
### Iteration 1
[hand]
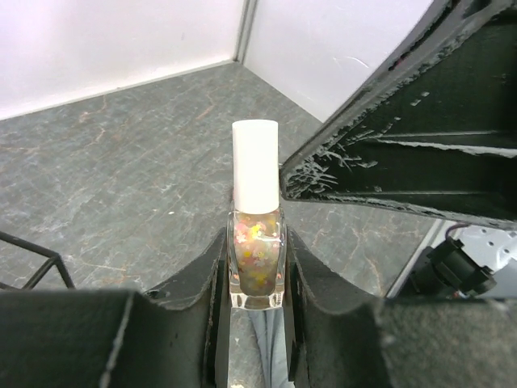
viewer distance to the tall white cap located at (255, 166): 103 millimeters.
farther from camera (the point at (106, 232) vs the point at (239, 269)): The point at (106, 232).
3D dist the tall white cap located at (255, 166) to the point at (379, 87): 45 millimeters.

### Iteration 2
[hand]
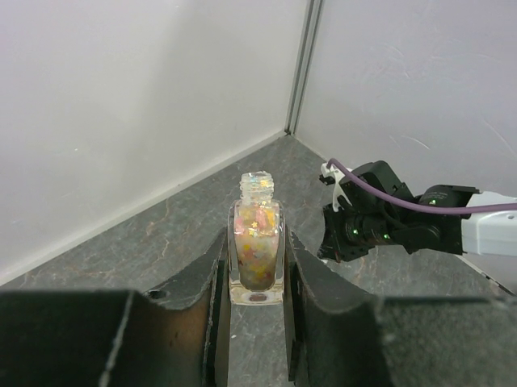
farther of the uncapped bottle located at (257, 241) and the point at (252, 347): The point at (252, 347).
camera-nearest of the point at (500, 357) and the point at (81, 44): The point at (500, 357).
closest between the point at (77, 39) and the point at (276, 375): The point at (77, 39).

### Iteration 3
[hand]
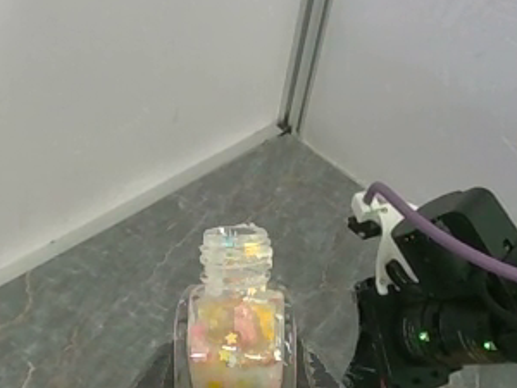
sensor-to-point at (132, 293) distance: 730 millimeters.
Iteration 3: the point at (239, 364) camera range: 105 millimeters.

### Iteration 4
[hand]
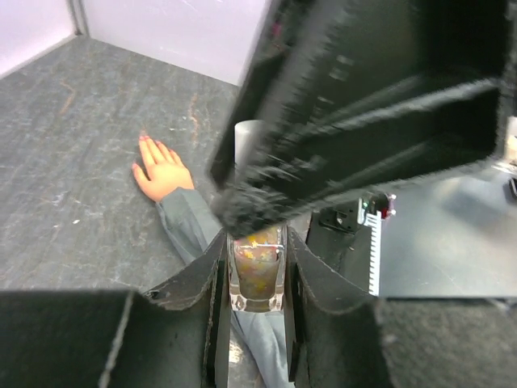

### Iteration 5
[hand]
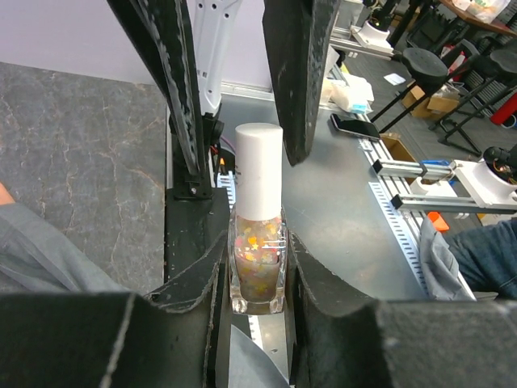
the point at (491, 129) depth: 3237 millimeters.
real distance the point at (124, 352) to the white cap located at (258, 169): 68 millimeters.
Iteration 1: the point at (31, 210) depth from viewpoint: 480 millimeters.
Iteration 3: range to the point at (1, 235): 719 millimeters.
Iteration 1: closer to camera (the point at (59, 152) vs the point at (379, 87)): The point at (379, 87).
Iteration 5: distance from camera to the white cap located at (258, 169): 99 millimeters.
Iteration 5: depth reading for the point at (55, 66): 708 millimeters.
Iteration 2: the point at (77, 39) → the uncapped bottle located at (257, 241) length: 505 millimeters.
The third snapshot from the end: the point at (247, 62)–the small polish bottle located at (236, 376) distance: 799 millimeters.
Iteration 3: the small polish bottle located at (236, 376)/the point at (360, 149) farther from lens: The point at (360, 149).
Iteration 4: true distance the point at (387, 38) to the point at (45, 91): 785 millimeters.
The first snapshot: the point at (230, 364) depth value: 412 millimeters.
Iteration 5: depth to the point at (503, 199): 797 millimeters.
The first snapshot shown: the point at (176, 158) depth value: 630 millimeters.
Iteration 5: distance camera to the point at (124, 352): 38 millimeters.
